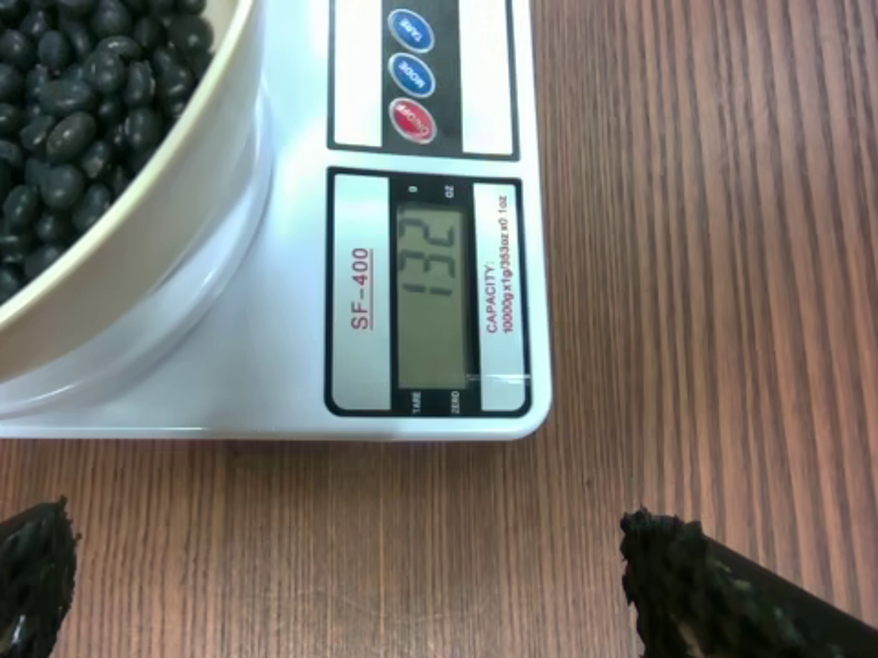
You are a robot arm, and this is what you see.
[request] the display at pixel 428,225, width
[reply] I'd put it at 1.9 cm.
